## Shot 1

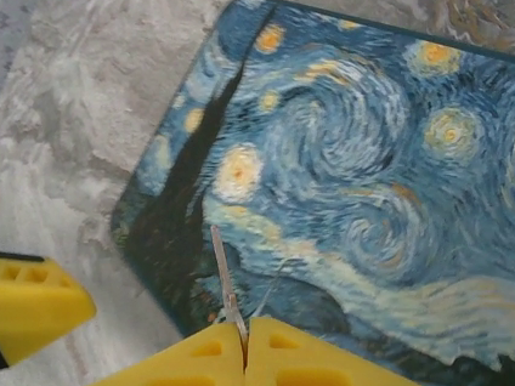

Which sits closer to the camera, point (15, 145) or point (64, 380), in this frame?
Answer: Point (64, 380) is in front.
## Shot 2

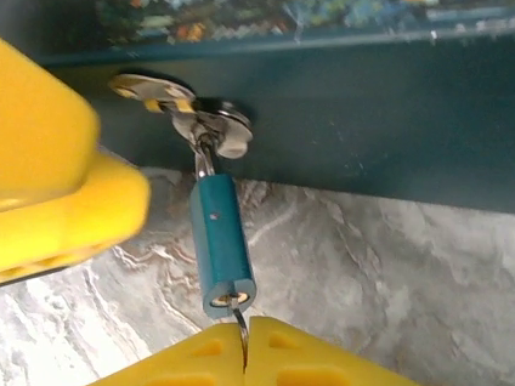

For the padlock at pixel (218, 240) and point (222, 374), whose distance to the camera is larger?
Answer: My answer is the padlock at pixel (218, 240).
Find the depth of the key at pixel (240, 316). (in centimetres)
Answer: The key at pixel (240, 316) sits about 9.5 cm away.
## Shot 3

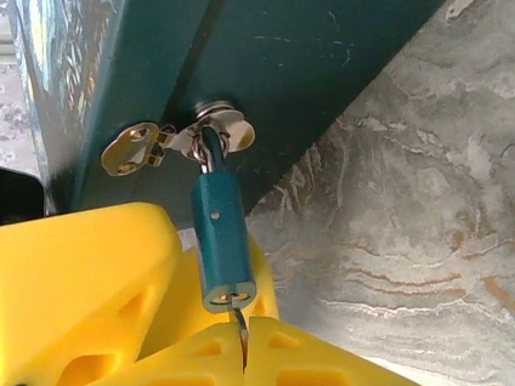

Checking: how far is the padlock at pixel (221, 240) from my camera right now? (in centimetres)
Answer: The padlock at pixel (221, 240) sits about 9.8 cm away.
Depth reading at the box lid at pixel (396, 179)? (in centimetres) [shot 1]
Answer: Depth: 13.6 cm.
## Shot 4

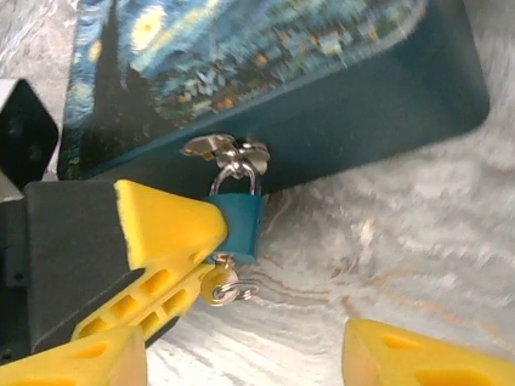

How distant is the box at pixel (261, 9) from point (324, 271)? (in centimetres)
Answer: It comes to 10.9 cm.
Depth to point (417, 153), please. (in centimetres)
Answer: It's about 19.0 cm away.
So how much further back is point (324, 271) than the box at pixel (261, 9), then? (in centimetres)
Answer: By about 4.6 cm.
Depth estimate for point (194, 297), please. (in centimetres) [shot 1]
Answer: Close to 17.3 cm.
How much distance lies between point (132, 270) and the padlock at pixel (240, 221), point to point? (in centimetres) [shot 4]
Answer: It's about 4.7 cm.
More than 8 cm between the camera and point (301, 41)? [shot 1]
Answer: yes
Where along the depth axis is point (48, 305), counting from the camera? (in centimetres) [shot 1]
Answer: That's 22.5 cm.
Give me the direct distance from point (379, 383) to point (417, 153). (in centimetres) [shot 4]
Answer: Just about 13.2 cm.
